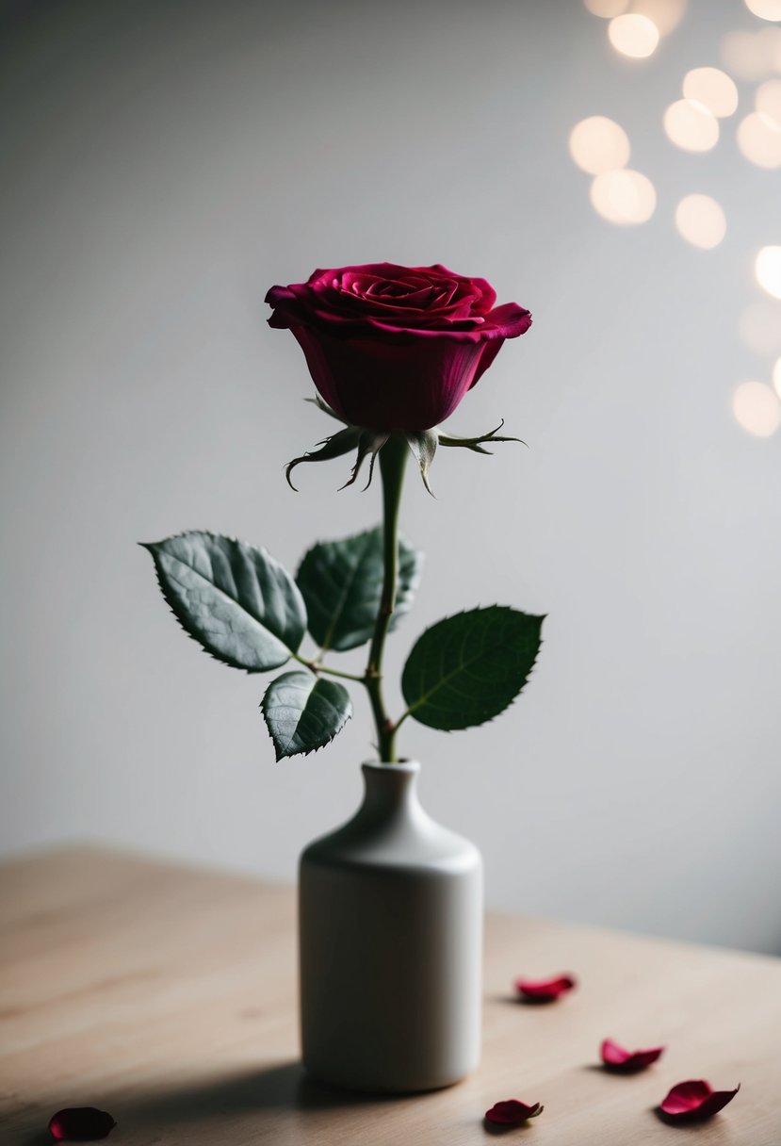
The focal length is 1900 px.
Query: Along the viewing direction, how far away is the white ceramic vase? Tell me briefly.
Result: That's 556 millimeters.
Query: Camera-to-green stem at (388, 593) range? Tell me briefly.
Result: It's about 563 millimeters away.
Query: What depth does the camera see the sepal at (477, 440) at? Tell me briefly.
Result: The depth is 528 millimeters.
